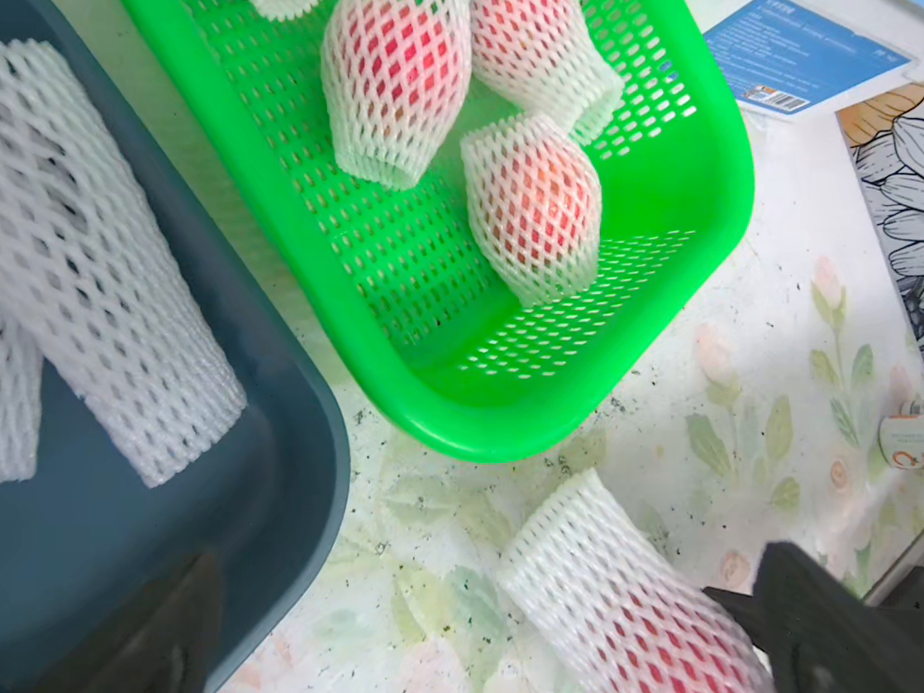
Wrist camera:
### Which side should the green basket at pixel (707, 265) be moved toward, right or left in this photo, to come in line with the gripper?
Left

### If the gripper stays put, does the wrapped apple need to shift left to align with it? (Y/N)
Y

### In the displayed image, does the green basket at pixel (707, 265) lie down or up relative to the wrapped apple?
Up

